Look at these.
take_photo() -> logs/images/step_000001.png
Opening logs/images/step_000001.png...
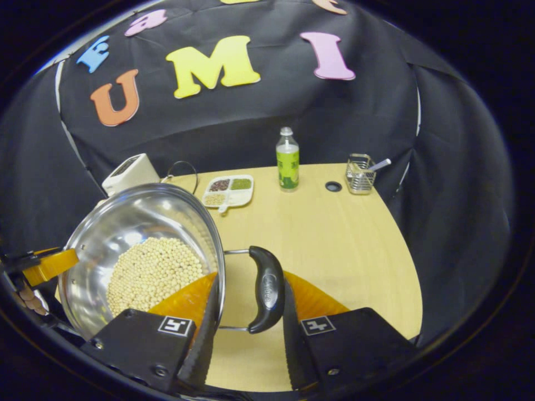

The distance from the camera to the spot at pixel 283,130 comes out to 43.4 centimetres.
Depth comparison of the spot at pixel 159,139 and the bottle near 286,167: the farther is the spot at pixel 159,139.
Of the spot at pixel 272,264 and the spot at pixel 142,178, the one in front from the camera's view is the spot at pixel 272,264.
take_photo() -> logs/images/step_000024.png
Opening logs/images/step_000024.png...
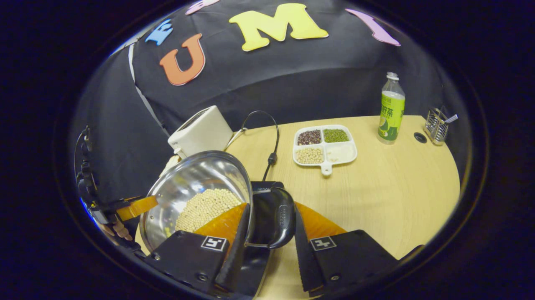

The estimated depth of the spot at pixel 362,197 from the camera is 19.6 centimetres.
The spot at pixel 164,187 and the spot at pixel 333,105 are 64.8 centimetres apart.
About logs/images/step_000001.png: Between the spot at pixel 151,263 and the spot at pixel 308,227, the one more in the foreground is the spot at pixel 151,263.
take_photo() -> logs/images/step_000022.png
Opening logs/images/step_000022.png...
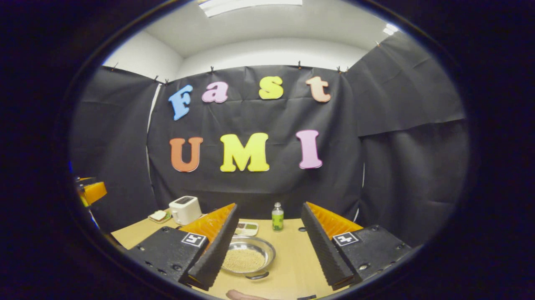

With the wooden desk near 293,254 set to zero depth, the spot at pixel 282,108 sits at 57.0 centimetres.
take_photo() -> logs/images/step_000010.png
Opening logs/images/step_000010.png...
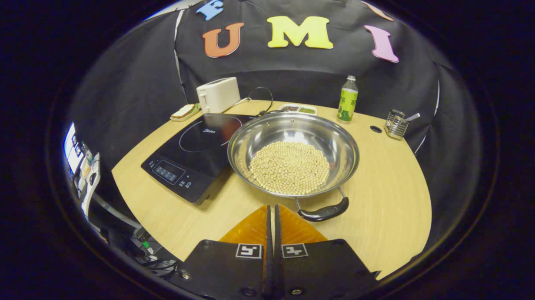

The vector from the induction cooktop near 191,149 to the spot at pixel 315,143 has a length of 32.2 centimetres.
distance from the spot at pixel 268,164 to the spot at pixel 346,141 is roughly 19.5 centimetres
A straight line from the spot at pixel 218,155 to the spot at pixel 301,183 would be 19.0 centimetres long.
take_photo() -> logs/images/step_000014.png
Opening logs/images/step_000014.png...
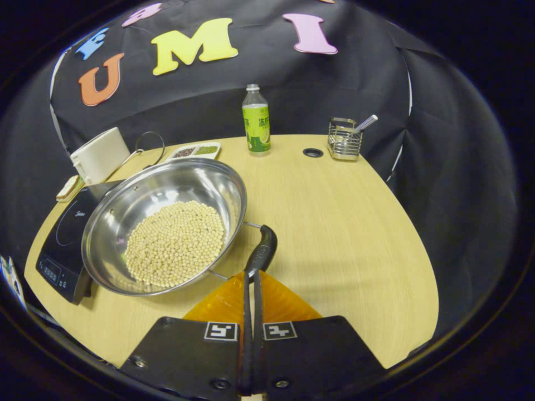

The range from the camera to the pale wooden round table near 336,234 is 25.6 centimetres.
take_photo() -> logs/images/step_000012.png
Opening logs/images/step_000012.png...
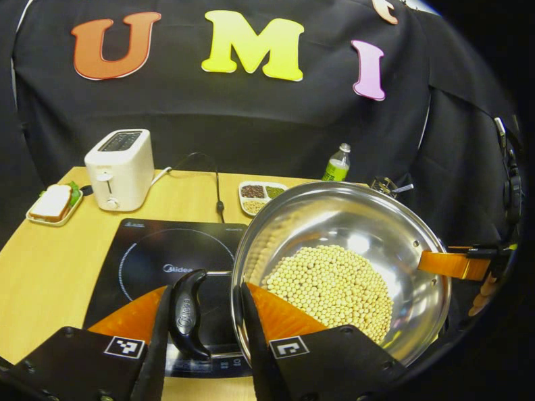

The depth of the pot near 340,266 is 23.1 centimetres.
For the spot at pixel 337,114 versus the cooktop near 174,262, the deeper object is the spot at pixel 337,114.
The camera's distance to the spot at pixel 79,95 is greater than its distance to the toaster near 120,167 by 6.6 centimetres.
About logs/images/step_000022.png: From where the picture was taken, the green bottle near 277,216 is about 62.5 centimetres away.
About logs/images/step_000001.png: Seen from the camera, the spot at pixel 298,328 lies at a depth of 6.6 centimetres.
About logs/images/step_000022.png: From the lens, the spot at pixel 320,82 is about 98.6 centimetres away.
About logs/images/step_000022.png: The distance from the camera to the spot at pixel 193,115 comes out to 92.7 centimetres.
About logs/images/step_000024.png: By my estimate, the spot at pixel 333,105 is 48.7 centimetres from the camera.
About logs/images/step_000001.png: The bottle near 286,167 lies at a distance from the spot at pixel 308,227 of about 19.2 centimetres.
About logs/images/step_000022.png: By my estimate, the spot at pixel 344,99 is 95.5 centimetres from the camera.
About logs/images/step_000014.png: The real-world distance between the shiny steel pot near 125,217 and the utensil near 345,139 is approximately 52.2 centimetres.
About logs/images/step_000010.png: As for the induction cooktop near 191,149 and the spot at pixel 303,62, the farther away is the spot at pixel 303,62.
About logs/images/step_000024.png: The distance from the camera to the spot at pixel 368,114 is 46.3 centimetres.
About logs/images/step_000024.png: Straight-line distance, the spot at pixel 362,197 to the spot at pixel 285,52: 57.1 centimetres.
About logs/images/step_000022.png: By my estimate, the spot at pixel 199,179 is 91.3 centimetres from the camera.
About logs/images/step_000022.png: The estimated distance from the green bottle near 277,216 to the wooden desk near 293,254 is 24.6 centimetres.
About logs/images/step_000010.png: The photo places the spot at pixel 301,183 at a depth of 27.4 centimetres.
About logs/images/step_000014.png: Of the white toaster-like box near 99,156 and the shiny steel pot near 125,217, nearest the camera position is the shiny steel pot.
